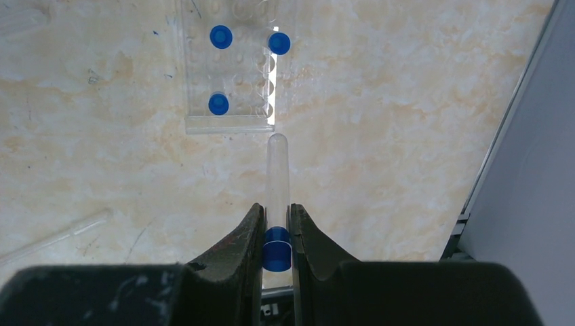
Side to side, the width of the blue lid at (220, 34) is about 1.2 cm.
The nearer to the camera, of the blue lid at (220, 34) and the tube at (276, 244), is the tube.
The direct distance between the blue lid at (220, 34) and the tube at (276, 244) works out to 12.4 cm.
